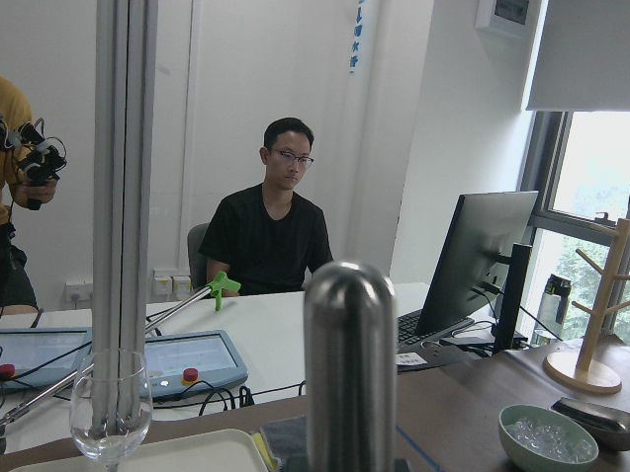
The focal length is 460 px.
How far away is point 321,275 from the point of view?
4.29 inches

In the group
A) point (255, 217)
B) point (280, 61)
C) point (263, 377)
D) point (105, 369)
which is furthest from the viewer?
point (280, 61)

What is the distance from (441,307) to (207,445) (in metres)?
0.588

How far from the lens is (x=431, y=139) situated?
2.424m

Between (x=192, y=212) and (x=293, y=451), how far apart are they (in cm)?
212.4

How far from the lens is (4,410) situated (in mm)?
801

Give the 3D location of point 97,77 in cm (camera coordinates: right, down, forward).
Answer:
(-24.2, -17.7, 51.3)

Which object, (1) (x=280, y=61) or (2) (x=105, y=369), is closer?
(2) (x=105, y=369)

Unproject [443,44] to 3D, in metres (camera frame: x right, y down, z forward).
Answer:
(0.648, -0.966, 2.324)

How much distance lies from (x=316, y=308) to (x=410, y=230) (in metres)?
2.446

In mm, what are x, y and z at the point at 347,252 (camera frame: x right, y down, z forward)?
(197, 99, 2775)

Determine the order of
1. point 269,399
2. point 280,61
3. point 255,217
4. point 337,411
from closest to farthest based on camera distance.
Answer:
point 337,411
point 269,399
point 255,217
point 280,61

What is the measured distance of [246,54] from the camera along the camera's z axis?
8.331 feet

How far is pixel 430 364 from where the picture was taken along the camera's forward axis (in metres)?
1.022

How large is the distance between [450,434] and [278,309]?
754 millimetres

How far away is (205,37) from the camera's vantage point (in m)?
2.418

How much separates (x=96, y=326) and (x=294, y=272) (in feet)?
4.165

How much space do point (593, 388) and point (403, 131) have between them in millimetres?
1720

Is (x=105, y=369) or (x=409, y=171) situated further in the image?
(x=409, y=171)

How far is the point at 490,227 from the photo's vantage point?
106.0 cm

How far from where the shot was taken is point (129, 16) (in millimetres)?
492

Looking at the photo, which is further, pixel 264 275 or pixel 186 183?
pixel 186 183

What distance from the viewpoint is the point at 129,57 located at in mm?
514
